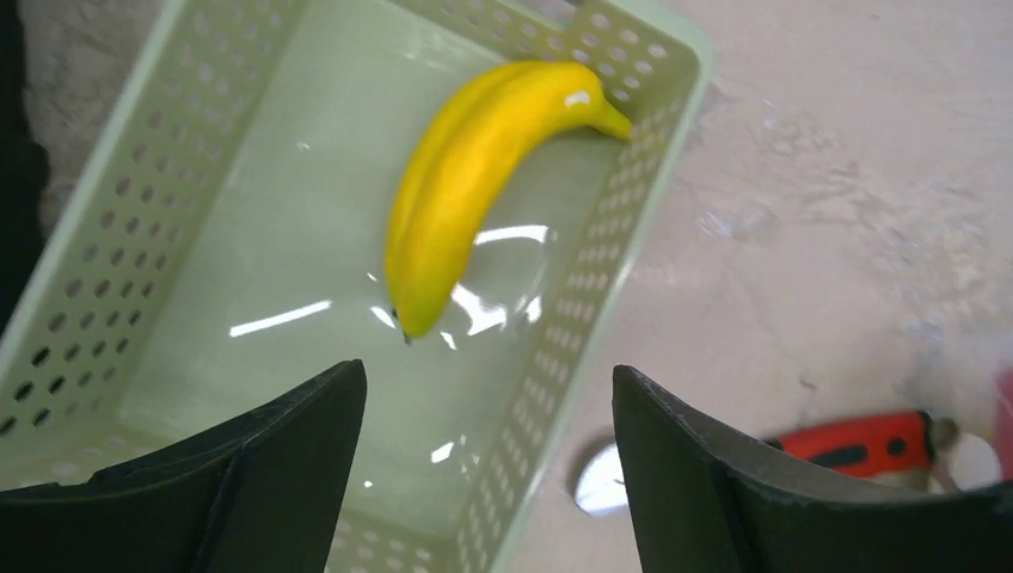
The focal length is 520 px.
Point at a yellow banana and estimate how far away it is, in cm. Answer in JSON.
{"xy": [472, 155], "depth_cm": 22.4}
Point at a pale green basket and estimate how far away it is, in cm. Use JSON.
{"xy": [622, 240], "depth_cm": 22.9}
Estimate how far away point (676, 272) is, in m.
0.309
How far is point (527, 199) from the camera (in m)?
0.296
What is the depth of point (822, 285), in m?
0.322
